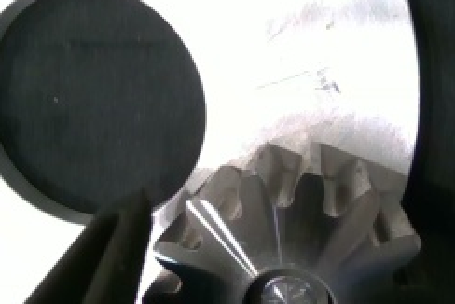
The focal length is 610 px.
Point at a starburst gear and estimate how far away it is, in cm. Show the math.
Pixel: (286, 248)
Edge pixels: (146, 292), (418, 292)
Size in pixels = 418 - 146 = 272 px
Physical size ≈ 4.9 cm
Distance from the camera = focal length · physical size / size in pixels = 610 · 4.9 / 272 = 11.0 cm
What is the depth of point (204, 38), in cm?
12.1
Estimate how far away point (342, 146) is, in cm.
12.7
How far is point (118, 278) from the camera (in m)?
0.099
